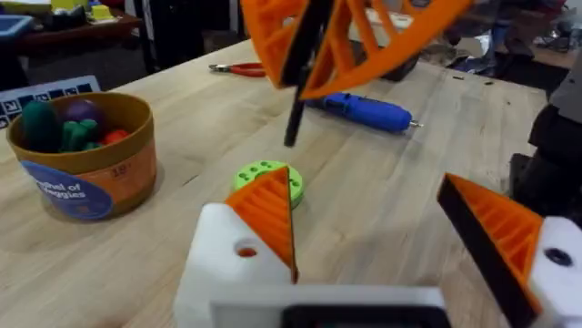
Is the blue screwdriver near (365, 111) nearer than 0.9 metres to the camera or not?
yes
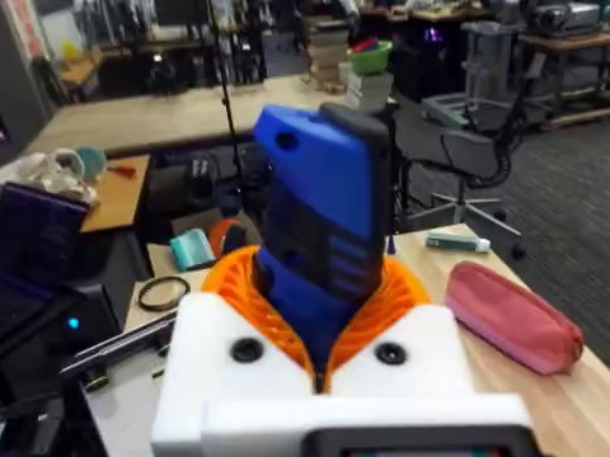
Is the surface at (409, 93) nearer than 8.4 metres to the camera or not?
yes
